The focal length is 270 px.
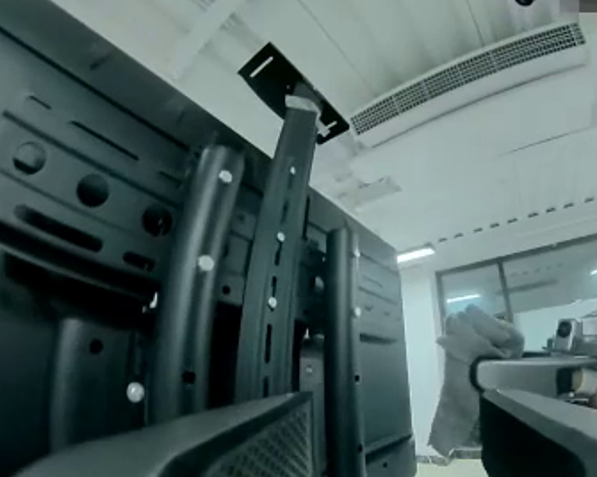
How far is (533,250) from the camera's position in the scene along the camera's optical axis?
2723mm

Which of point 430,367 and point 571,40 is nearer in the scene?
point 571,40

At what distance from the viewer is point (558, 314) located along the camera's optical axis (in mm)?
2216

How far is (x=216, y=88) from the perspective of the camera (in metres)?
1.775

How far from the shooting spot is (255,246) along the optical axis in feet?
1.147

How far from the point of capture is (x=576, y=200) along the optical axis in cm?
201.8

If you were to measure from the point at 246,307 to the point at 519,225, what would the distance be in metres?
3.652

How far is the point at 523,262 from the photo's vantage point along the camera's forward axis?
109.64 inches

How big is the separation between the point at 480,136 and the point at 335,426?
176.7 centimetres

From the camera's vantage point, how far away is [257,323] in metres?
0.314

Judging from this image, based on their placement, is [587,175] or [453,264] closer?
[587,175]

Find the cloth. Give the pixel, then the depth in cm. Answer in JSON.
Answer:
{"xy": [471, 347], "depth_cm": 15.7}

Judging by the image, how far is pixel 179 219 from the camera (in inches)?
10.50

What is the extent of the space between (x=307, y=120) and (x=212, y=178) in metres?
0.287

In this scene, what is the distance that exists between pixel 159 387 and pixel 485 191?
295.5 centimetres

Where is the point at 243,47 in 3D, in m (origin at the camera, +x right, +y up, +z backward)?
(-0.388, 1.111, -1.498)

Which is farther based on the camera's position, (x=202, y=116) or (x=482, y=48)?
(x=482, y=48)

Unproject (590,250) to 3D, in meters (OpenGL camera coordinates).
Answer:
(3.677, -0.062, -2.113)
